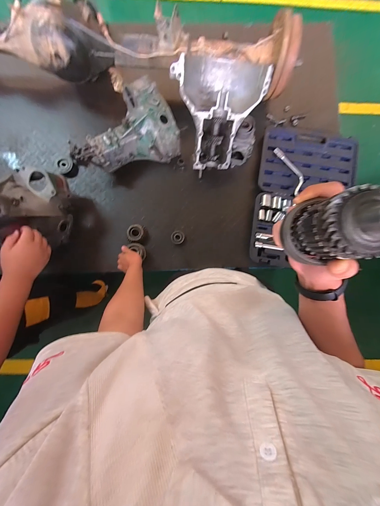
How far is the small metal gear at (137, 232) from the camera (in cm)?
76.7
